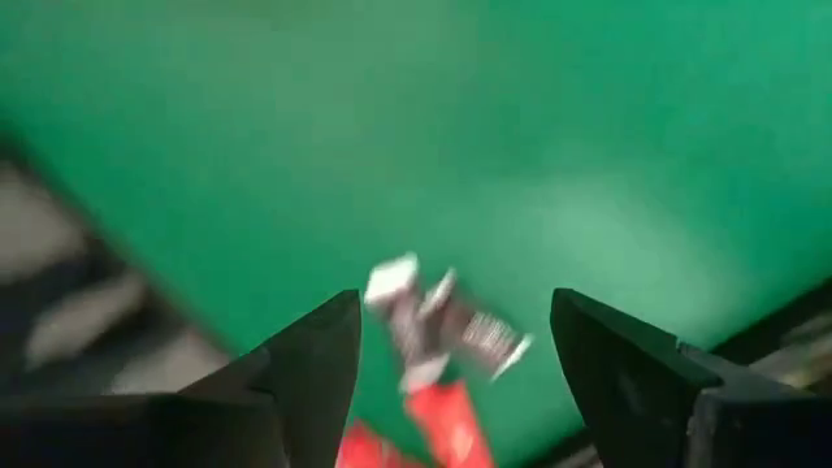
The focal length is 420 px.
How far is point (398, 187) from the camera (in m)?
0.263
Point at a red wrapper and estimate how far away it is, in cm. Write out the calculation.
Location: (440, 408)
Edges: (428, 439), (476, 420)
Apparent size = √((476 − 428)² + (439 − 420)²) = 52 px
True size ≈ 3.7 cm
Distance from the camera = focal length × true size / apparent size = 420 × 3.7 / 52 = 29.9 cm
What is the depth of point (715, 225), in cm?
24.1
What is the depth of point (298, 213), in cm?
27.8
